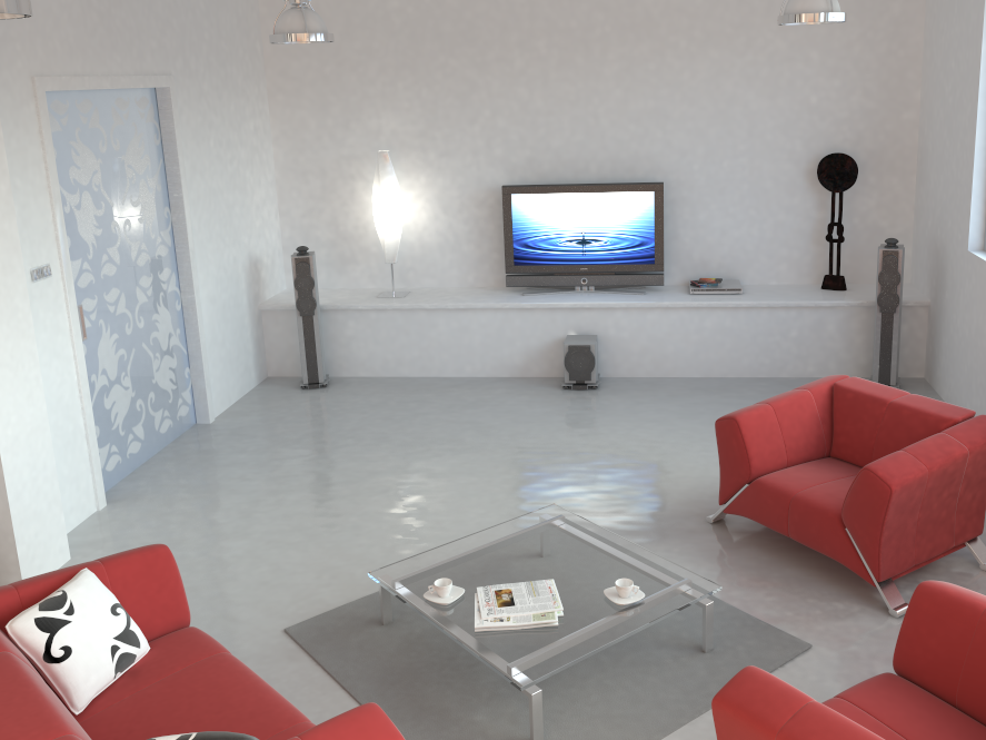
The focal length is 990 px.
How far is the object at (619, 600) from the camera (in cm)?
420.4
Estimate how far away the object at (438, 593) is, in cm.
425.5
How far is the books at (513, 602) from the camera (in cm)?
415.6
